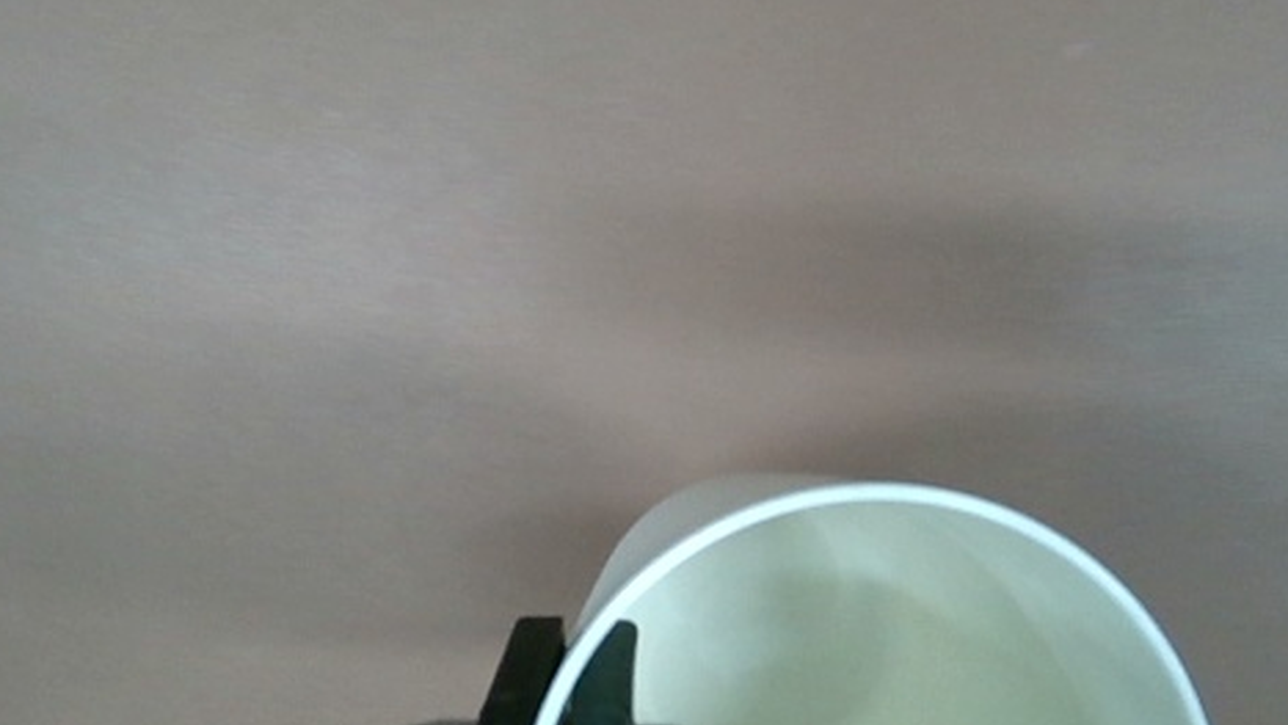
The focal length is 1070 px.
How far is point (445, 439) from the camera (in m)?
0.26
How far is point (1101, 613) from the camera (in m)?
0.14
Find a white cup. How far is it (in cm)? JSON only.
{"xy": [892, 632], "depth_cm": 18.9}
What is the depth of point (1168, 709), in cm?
13.0
